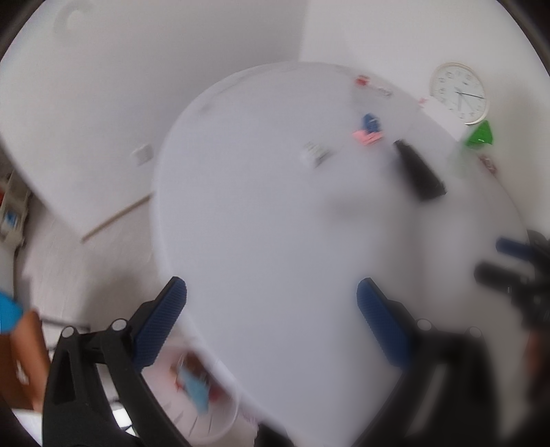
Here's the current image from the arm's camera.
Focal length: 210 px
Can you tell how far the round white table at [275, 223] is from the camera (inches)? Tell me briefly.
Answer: Close to 10.4 in.
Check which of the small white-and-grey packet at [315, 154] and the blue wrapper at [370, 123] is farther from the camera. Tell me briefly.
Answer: The farther one is the blue wrapper.
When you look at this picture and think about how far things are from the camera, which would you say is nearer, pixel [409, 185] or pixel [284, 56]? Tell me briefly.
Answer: Should be pixel [409, 185].
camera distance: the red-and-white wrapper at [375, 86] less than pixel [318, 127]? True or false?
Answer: False
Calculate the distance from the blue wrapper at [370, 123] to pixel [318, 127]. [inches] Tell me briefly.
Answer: Best guess: 4.8 in.
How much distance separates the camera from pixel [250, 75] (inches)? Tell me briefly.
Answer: The camera is 20.7 in from pixel [250, 75].
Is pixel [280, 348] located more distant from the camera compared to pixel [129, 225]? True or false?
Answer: False
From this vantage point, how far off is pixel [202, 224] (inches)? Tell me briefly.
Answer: The camera is 10.1 in from pixel [202, 224].
